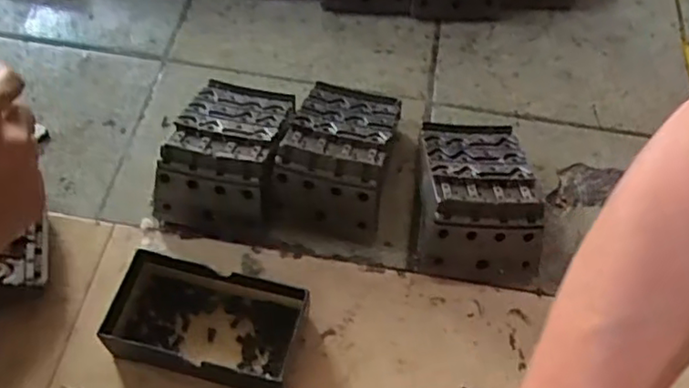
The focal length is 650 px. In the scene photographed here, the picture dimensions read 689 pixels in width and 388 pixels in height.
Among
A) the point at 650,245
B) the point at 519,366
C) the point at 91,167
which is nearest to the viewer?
the point at 650,245

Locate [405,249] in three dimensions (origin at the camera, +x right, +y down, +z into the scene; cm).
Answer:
(4.9, 4.4, 52.5)

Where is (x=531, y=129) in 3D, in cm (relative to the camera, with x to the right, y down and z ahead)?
(17.2, -5.9, 60.2)

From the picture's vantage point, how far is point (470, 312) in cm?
50.0

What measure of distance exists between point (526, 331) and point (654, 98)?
0.948 ft

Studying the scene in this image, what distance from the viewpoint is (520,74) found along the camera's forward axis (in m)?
0.636

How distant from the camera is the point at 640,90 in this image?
0.633 m

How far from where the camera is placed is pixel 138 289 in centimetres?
47.8

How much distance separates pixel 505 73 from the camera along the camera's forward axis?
637 mm

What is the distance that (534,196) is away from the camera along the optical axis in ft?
1.622

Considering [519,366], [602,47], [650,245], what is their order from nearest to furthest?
[650,245], [519,366], [602,47]

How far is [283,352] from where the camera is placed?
0.471 metres

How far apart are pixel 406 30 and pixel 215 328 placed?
35.8 centimetres

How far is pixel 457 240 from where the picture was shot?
48.7 cm

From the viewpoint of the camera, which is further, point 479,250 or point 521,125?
point 521,125

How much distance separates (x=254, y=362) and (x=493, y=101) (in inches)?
12.89

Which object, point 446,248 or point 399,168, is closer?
point 446,248

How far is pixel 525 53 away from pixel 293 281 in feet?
1.103

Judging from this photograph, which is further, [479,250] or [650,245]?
[479,250]

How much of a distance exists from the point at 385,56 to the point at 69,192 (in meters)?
0.315

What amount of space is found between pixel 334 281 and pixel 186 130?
0.164 m

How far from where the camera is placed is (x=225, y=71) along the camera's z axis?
615mm

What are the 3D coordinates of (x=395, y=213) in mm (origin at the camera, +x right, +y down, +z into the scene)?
(43, 17, 560)
